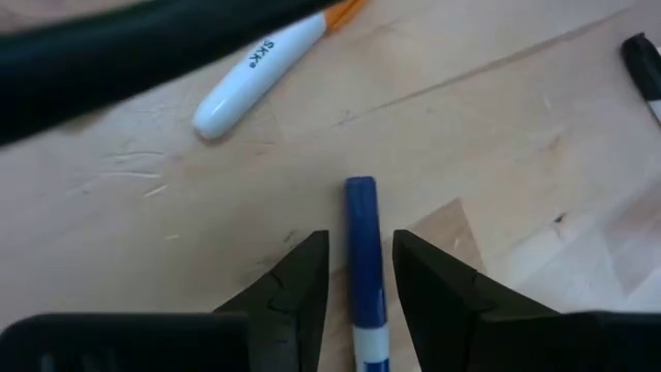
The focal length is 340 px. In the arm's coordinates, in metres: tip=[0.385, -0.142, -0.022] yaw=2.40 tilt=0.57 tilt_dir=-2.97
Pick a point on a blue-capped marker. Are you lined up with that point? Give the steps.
Blue-capped marker: at (362, 233)
Spot straight below the gripper: (363, 247)
Gap right in the picture ~ -0.008 m
Gap up in the picture ~ 0.006 m
Picture right, in the arm's axes = (cos(yaw), sin(yaw)) = (cos(2.40), sin(2.40)) = (-0.737, 0.675)
Picture up, in the arm's axes = (-sin(yaw), cos(yaw)) = (-0.675, -0.737)
Move = gap right * picture right + gap up * picture up = -0.008 * (-0.737, 0.675) + 0.006 * (-0.675, -0.737) = (0.002, -0.010) m
Goal = tip + move = (0.385, -0.142) + (0.002, -0.010) = (0.387, -0.152) m
Length of the move = sqrt(0.002**2 + (-0.010)**2) = 0.010 m
Lined up (within 0.02 m)? 0.010 < 0.02, so yes
